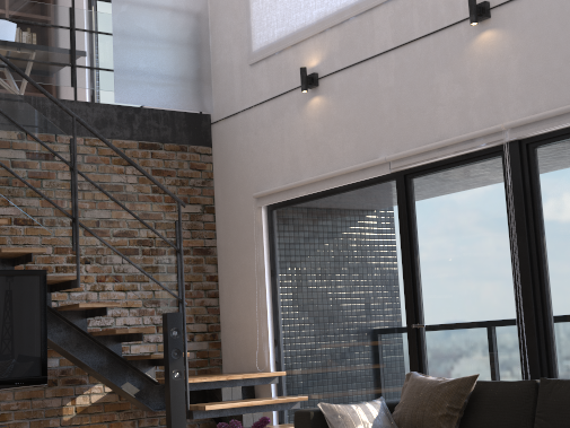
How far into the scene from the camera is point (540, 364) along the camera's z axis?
571 cm

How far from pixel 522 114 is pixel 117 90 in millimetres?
3580

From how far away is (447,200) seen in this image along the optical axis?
21.0 ft

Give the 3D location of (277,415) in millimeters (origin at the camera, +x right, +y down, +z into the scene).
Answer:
(-61, 1556, 7787)

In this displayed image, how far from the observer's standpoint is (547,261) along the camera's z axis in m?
5.74

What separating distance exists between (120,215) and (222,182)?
1.66 m

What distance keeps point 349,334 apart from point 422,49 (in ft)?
6.84

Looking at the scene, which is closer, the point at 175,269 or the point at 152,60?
the point at 175,269

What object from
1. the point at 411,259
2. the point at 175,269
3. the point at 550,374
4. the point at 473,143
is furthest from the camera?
the point at 175,269

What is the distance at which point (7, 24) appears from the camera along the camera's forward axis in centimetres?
779

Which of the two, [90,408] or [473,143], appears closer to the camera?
[473,143]

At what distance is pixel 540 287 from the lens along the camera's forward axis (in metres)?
5.75

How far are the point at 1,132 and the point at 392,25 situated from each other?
2694 mm

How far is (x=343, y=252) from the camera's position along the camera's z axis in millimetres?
7228

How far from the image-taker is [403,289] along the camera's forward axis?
670 cm

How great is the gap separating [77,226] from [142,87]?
6.30 ft

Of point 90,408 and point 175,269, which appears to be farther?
point 90,408

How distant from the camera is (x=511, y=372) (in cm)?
594

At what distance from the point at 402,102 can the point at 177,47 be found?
257cm

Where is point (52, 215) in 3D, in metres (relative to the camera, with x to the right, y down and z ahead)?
(-1.55, 0.01, 6.66)

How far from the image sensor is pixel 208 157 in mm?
8586

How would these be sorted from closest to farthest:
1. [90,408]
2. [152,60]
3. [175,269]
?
[175,269], [90,408], [152,60]

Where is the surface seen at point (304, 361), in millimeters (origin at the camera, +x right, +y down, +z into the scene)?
(145, 1115, 7573)
